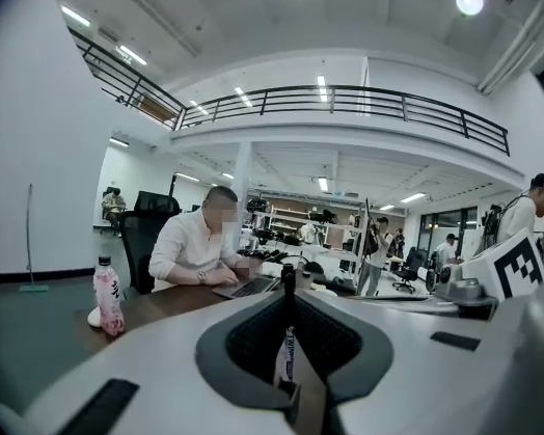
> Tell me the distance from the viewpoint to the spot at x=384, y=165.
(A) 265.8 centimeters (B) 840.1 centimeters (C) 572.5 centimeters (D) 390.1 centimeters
A
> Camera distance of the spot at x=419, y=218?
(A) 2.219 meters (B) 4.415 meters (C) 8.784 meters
B
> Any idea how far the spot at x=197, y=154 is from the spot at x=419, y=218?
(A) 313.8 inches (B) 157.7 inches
A
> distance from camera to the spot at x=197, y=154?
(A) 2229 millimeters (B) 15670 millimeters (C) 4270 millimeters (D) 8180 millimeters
C
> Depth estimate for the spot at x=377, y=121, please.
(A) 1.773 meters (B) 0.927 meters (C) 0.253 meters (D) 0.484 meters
A
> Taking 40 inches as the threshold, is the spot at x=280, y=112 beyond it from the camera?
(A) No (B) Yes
B
